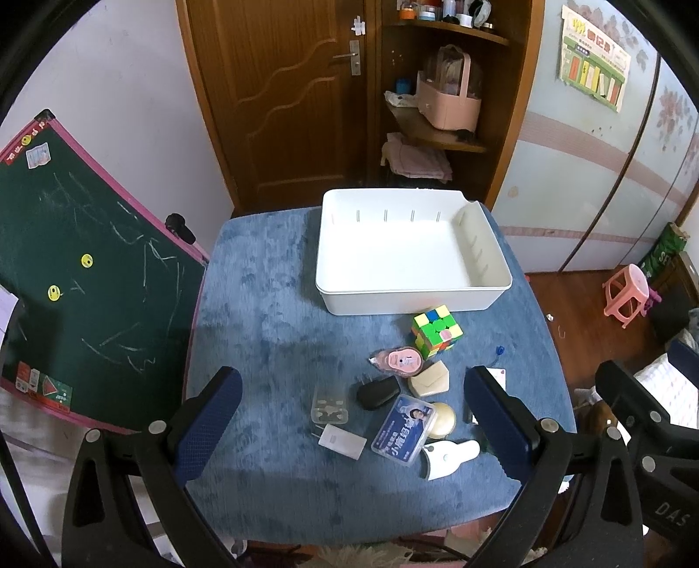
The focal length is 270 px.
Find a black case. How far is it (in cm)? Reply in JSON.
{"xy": [378, 392], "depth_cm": 35.1}
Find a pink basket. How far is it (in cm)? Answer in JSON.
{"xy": [447, 109], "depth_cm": 70.7}
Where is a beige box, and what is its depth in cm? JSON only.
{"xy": [430, 381], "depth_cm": 35.5}
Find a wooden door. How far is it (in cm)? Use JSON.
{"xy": [283, 96], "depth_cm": 101.2}
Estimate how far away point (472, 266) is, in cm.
49.1
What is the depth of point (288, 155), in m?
1.30
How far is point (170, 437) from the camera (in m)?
0.06
